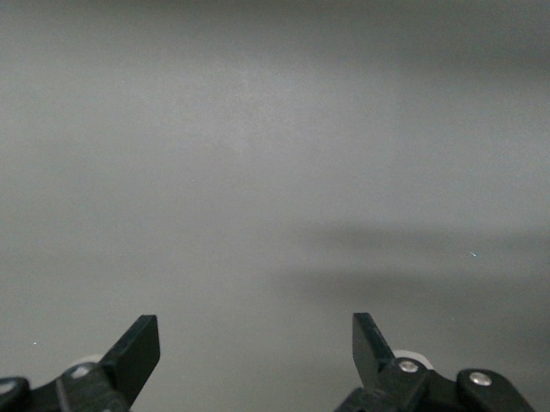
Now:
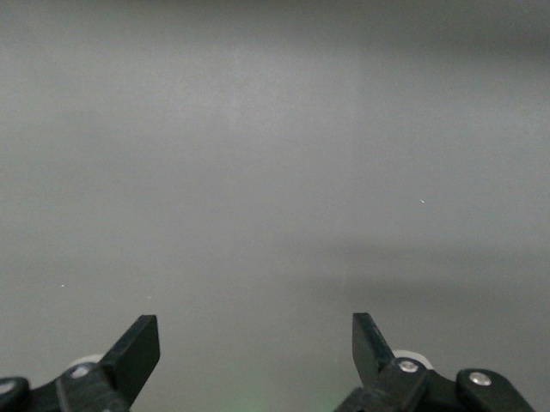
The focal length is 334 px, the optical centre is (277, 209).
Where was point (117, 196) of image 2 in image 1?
[98, 240]
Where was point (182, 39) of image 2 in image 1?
[177, 52]
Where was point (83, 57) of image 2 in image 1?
[57, 73]
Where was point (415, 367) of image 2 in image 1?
on the gripper
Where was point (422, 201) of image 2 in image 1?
[473, 254]
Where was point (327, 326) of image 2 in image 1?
hidden
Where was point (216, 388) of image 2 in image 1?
out of view
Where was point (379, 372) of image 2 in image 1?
on the gripper
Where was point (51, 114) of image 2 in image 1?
[19, 141]
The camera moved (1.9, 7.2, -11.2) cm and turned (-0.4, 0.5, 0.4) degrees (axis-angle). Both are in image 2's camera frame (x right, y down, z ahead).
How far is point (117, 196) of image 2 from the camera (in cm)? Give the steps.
In image 1: (98, 240)
Lens distortion: small
Corrected for the turn = (98, 240) rotated by (0.4, -0.5, -0.4) degrees = (95, 239)
Shift in y = 239 − 196 = 43 px
Pixels from centre = 239 − 209 = 30 px
Depth = (focal length × move down − pixels from centre × move ahead) ÷ shift = (334 × 7.2 − 30 × (-11.2)) ÷ 43 = (2404.8 − (-336)) ÷ 43 = 2740.8 ÷ 43 = 63.7 cm
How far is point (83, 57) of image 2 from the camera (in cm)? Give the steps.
In image 1: (57, 73)
Lens distortion: small
Corrected for the turn = (57, 73) rotated by (0.4, -0.5, -0.4) degrees = (51, 71)
Shift in x = 51 − 83 = -32 px
Pixels from centre = 51 − 277 = -226 px
Depth = (focal length × move right − pixels from centre × move ahead) ÷ shift = (334 × 1.9 − (-226) × (-11.2)) ÷ (-32) = (634.6 − 2531.2) ÷ (-32) = -1896.6 ÷ (-32) = 59.3 cm
